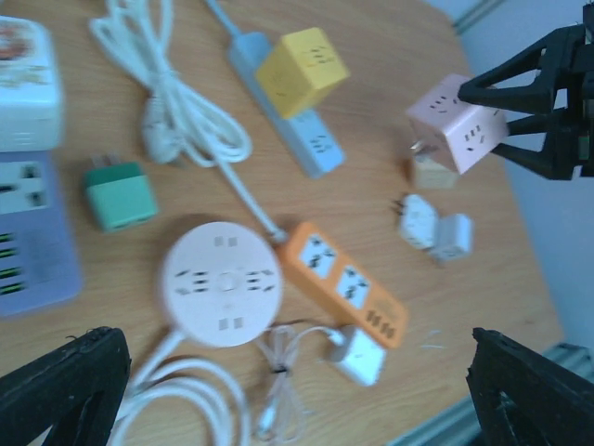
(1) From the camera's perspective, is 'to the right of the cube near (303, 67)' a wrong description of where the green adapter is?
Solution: yes
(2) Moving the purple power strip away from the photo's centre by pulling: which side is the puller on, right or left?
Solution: left
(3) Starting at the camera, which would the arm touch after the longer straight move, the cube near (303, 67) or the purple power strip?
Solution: the cube
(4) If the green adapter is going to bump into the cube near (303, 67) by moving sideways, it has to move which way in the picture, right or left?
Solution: right
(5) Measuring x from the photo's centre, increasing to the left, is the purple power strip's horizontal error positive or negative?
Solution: positive
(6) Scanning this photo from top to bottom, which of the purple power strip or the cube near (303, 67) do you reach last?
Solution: the purple power strip
